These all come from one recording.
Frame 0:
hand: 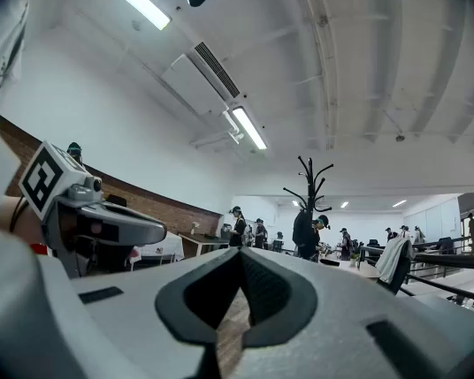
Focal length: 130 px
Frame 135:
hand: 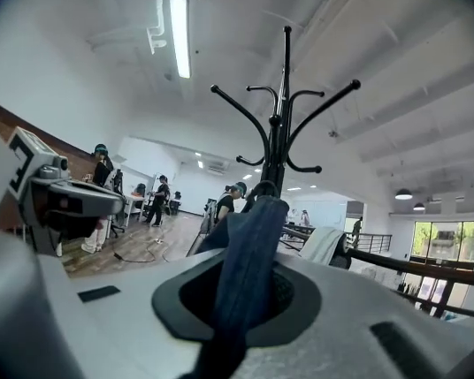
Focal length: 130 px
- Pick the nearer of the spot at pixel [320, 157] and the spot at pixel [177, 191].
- the spot at pixel [320, 157]
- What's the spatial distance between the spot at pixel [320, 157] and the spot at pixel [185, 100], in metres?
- 3.79 m
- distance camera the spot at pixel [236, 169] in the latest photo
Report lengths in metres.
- 5.65 m
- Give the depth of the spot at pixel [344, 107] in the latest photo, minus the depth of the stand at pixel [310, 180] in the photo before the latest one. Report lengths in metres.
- 1.11 m
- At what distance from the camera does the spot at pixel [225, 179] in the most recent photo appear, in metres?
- 5.63 m
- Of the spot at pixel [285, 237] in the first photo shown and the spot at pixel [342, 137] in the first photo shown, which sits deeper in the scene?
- the spot at pixel [285, 237] in the first photo shown
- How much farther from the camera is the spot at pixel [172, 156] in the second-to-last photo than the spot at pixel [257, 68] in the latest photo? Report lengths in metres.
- 0.92 m
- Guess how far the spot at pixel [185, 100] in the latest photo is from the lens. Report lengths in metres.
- 2.69 m
